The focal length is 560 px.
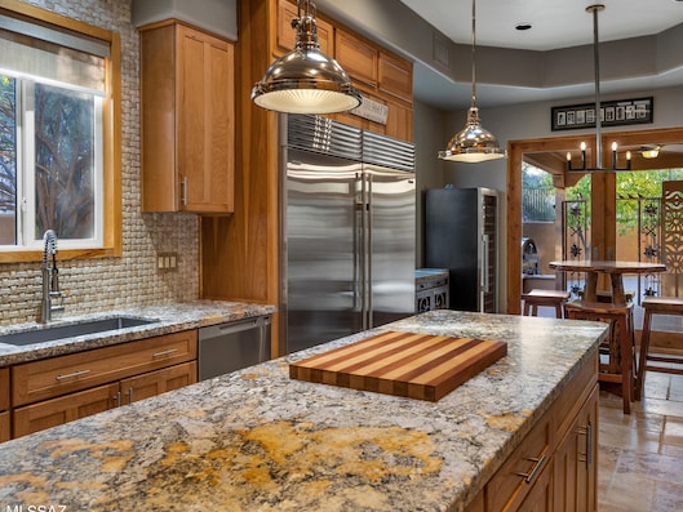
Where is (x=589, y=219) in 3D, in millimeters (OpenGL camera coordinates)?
(2781, 406, -6172)

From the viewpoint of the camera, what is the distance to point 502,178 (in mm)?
6455

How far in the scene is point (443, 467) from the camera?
1.01 metres

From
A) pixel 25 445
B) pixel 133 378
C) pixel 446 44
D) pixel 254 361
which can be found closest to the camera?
pixel 25 445

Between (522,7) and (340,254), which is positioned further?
(522,7)

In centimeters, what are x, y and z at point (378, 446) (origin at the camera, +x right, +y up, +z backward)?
(8, -38, -112)

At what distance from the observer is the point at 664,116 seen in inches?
222

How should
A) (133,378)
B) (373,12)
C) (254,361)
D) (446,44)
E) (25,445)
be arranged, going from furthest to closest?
1. (446,44)
2. (373,12)
3. (254,361)
4. (133,378)
5. (25,445)

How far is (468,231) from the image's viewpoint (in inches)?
228

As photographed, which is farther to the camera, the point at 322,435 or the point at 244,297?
the point at 244,297

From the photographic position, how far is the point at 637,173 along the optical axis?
589 cm

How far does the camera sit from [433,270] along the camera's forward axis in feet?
19.1

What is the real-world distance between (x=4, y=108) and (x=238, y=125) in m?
1.20

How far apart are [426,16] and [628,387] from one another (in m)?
3.36

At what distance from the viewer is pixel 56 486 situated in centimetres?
96

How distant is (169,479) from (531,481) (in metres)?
0.89

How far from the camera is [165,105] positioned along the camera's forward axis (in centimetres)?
321

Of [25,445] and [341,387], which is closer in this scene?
[25,445]

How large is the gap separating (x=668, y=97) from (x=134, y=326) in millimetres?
5553

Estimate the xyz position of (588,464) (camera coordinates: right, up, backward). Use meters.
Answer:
(0.95, -0.81, -2.11)

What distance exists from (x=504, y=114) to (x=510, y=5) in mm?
2117

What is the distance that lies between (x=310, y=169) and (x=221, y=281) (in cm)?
91

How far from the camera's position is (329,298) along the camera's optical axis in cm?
366
